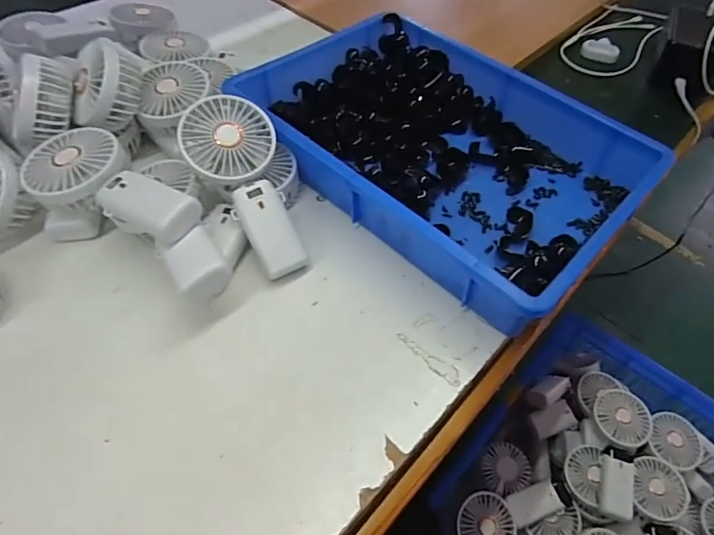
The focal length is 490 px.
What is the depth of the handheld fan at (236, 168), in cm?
48.6
